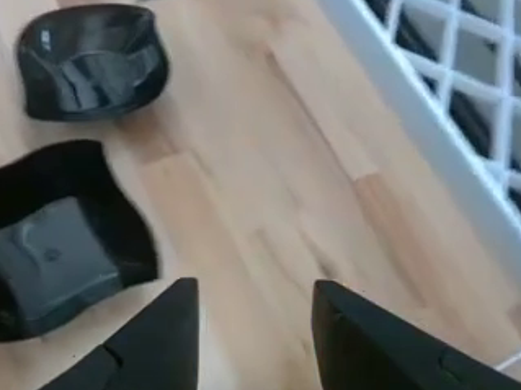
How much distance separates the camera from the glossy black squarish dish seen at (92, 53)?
about 325 millimeters
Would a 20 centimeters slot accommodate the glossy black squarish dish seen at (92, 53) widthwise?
yes
